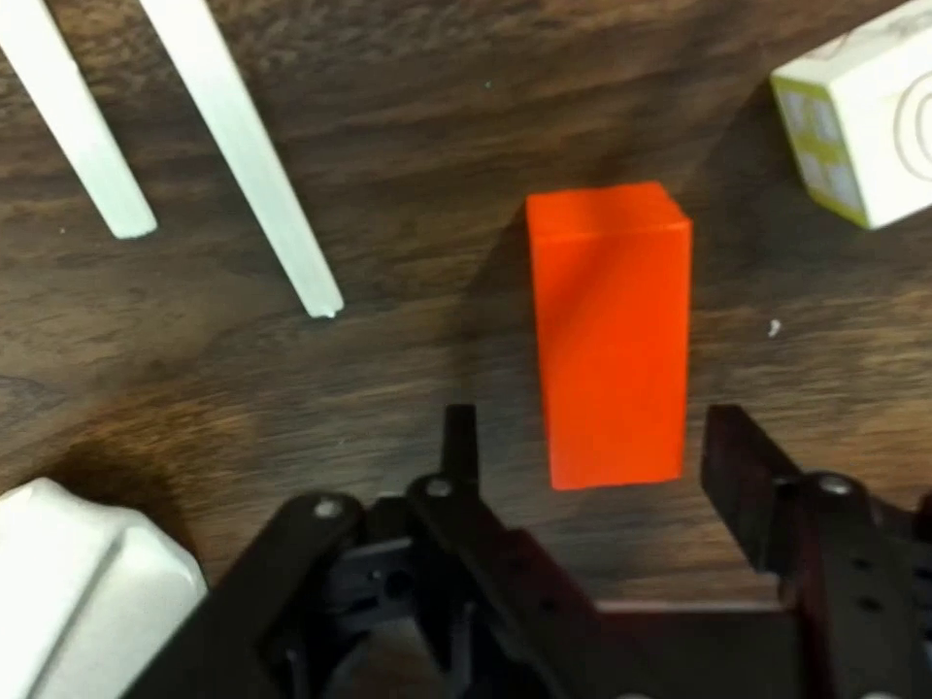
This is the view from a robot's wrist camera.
width of the red block?
A) 0.6 cm B) 1.3 cm C) 2.9 cm D) 6.1 cm
C
Please estimate the real-world length of the red block, taking its longest visible dimension.
A) 23.7 cm B) 12.2 cm C) 6.3 cm
C
i need the depth for the plastic cutlery
A) 15.2 cm B) 30.9 cm
A
depth from camera for the red block
A) 13.6 cm B) 8.3 cm C) 22.5 cm D) 5.0 cm
A
